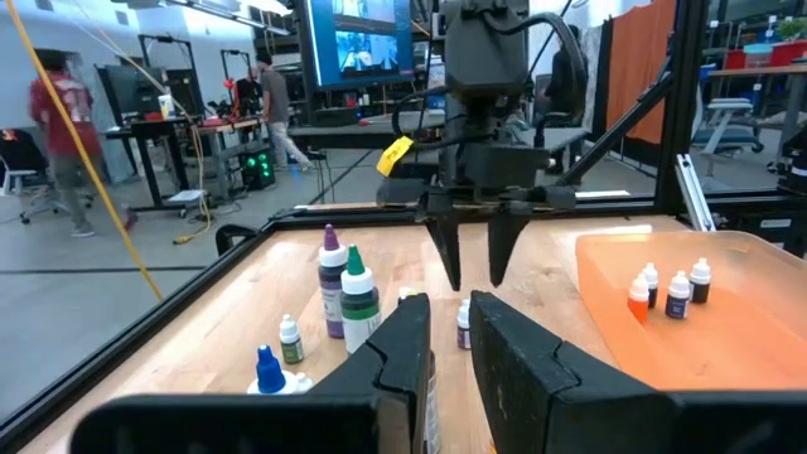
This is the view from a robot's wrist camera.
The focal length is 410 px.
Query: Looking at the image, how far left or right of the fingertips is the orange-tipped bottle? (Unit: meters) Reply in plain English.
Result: 0.237 m to the right.
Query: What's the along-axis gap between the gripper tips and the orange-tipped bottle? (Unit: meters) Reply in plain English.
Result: The orange-tipped bottle is 0.288 m ahead.
